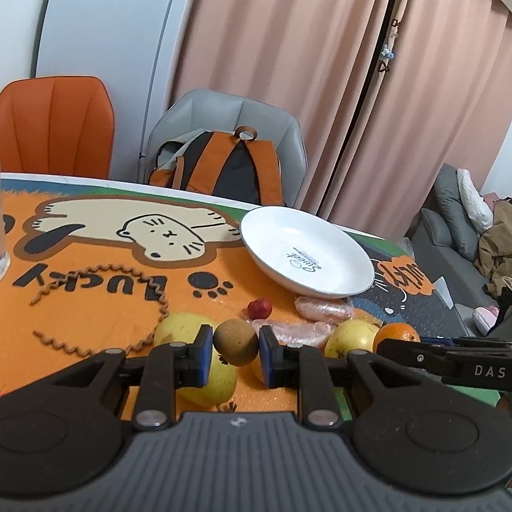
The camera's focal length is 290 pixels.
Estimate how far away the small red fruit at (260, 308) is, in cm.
31.2
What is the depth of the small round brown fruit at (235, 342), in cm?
13.8
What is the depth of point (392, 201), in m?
1.797
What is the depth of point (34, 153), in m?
0.771
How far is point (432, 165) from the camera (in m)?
1.652
